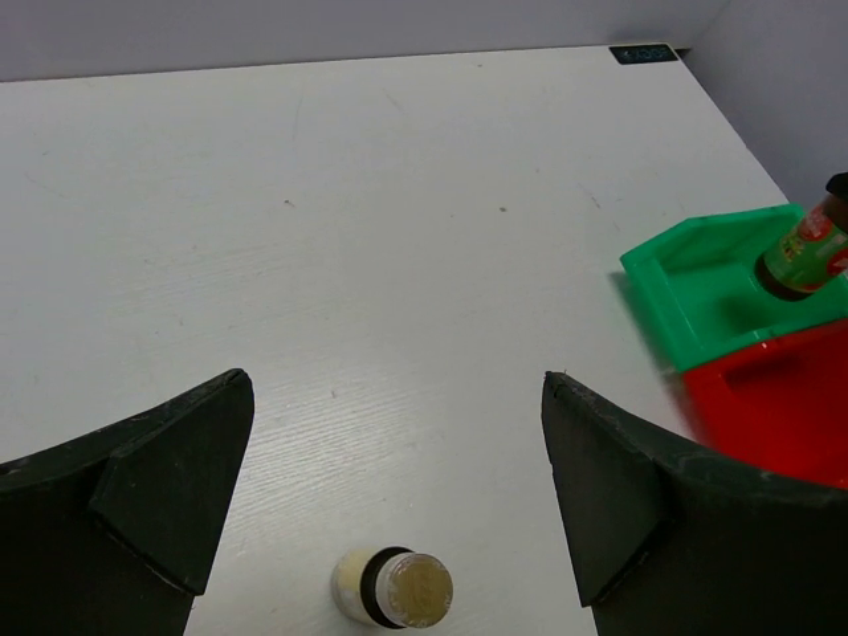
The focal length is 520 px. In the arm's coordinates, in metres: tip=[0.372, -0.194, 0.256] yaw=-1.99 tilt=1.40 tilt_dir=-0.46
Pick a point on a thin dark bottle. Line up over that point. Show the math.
Thin dark bottle: at (808, 257)
Where the gripper would land: (315, 512)
Gap right in the picture ~ 0.365 m
Gap up in the picture ~ 0.195 m
Picture right, in the arm's axes = (cos(yaw), sin(yaw)) = (cos(-1.99), sin(-1.99)) = (-0.407, -0.913)
Picture up, in the arm's axes = (-sin(yaw), cos(yaw)) = (0.913, -0.407)
Move = gap right * picture right + gap up * picture up = 0.365 * (-0.407, -0.913) + 0.195 * (0.913, -0.407) = (0.029, -0.413) m
New position = tip + move = (0.372, -0.194) + (0.029, -0.413) = (0.401, -0.607) m
Distance to move = sqrt(0.029**2 + (-0.413)**2) = 0.414 m
Lined up before moving (within 0.02 m)? 0.414 >= 0.02, so no
